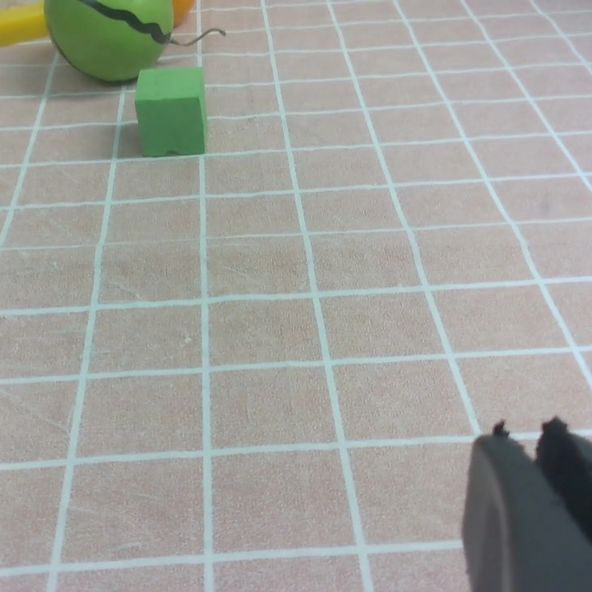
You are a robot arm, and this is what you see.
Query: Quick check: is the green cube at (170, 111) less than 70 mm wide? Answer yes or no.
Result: yes
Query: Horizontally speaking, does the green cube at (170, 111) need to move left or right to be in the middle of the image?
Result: right
